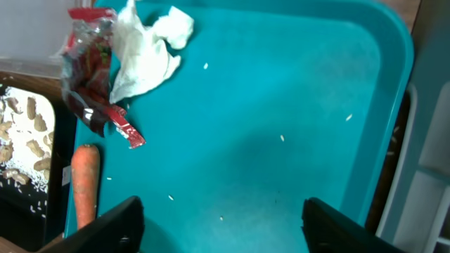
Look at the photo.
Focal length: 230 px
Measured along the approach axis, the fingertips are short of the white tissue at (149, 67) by 143 mm.
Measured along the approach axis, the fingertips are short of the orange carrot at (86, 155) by 138 mm.
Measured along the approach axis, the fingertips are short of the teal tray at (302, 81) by 122 mm.
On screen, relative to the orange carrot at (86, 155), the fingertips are lower.
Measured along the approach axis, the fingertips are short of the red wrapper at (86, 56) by 119 mm.
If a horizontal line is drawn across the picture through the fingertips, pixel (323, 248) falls below it.
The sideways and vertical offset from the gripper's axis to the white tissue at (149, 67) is 69 mm to the left and 33 mm up.
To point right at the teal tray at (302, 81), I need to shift 67 mm to the right and 25 mm up.
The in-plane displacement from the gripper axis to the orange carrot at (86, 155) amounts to 149 mm to the left and 61 mm down.
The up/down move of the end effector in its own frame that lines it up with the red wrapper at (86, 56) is 46 mm up.
